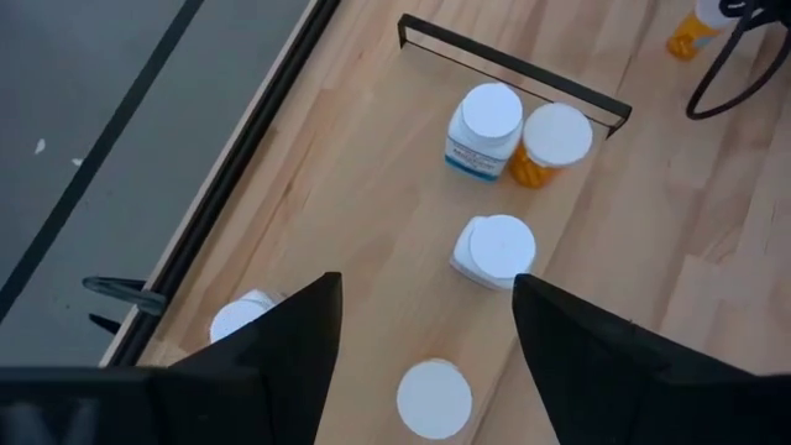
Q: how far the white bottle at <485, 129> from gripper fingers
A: 172 mm
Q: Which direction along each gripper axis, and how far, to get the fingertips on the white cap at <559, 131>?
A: right 98 mm, up 23 mm, forward 179 mm
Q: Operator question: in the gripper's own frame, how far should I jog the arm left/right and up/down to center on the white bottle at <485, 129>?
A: right 45 mm, up 26 mm
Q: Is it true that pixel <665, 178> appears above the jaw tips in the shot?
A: yes
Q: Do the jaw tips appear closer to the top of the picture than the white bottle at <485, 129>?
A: no
